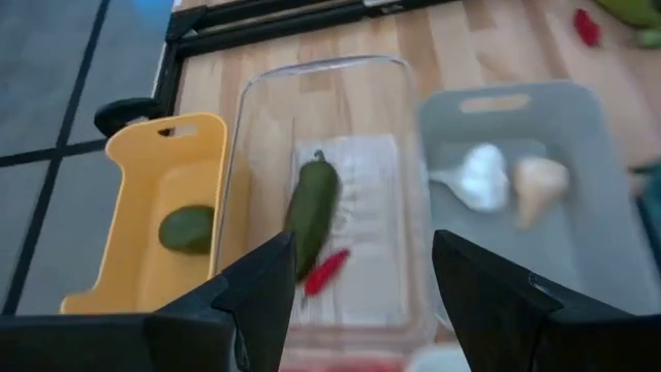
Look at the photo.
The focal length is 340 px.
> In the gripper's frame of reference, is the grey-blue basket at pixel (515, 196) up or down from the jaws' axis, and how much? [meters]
0.057 m down.
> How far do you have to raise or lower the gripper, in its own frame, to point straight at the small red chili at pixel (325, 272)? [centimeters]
12.7 cm down.
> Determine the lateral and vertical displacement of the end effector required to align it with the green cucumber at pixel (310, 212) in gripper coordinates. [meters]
0.033 m left; 0.074 m down.
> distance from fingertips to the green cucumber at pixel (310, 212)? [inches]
8.4 in.
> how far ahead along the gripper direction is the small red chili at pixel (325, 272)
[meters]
0.176 m.
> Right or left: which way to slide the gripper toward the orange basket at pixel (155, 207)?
Left.
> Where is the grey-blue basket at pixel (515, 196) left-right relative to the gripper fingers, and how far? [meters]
0.160 m right.
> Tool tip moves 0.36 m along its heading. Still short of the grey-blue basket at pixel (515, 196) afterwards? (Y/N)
N.
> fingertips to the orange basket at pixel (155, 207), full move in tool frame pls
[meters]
0.222 m left; 0.098 m down; 0.264 m forward.
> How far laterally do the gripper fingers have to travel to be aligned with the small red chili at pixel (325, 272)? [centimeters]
1.8 cm left.
